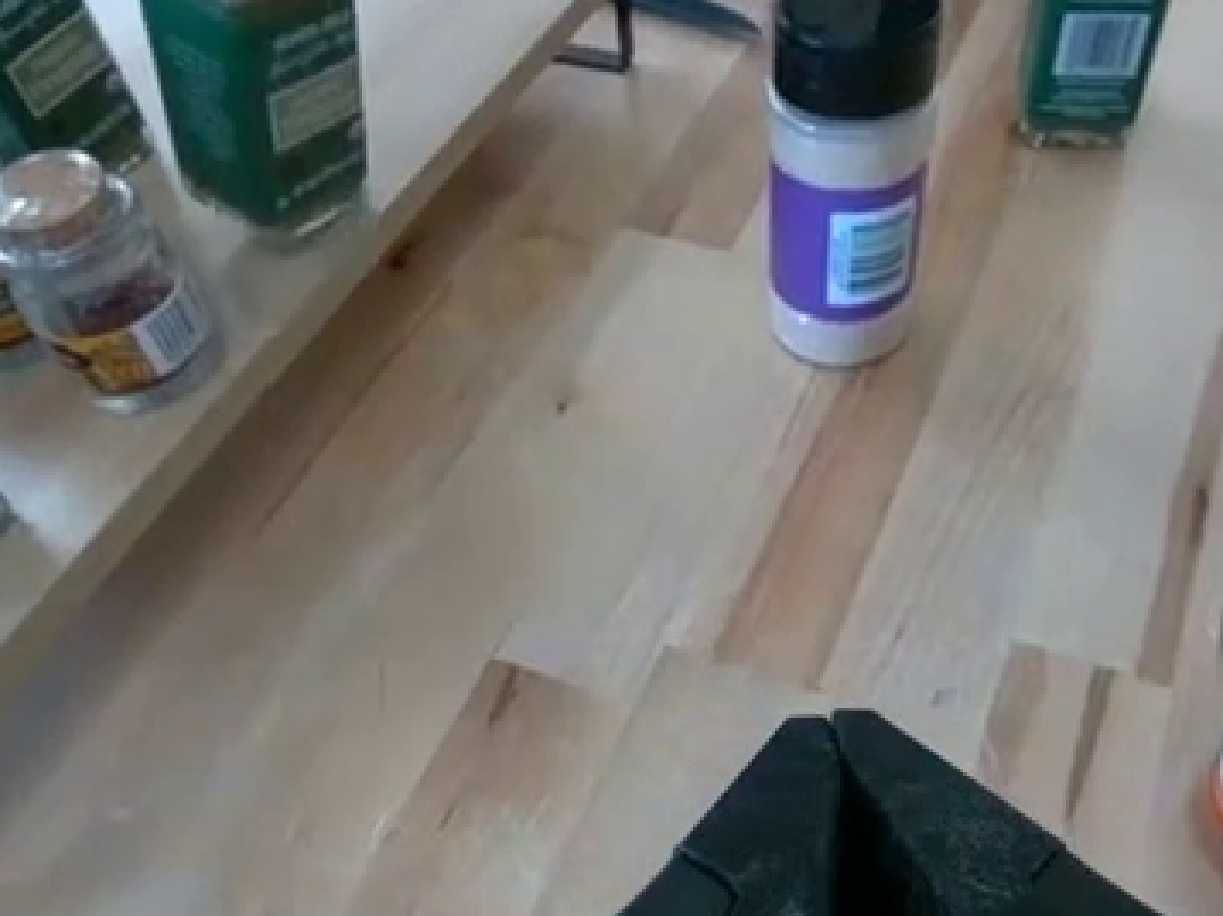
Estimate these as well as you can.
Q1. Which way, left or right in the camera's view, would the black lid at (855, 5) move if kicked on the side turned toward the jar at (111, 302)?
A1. Right.

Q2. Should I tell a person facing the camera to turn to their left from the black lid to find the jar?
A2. No.

